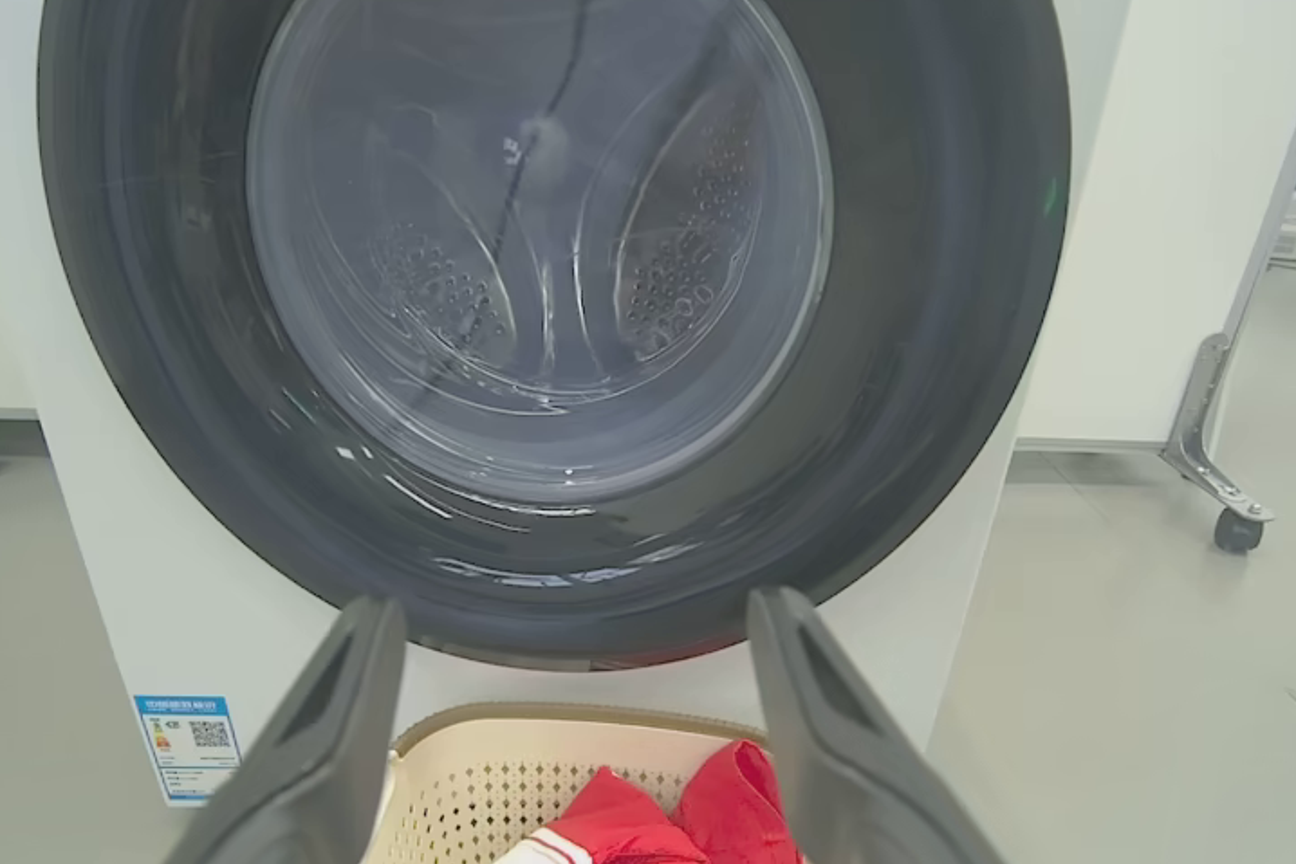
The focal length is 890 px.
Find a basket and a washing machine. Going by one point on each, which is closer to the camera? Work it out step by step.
Basket: at (493, 763), depth ≈ 58.2 cm
Washing machine: at (517, 141), depth ≈ 47.0 cm
Comparison: 47.0 < 58.2
Closer: washing machine
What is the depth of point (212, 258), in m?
0.477
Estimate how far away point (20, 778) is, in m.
0.634
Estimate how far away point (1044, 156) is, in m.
0.365
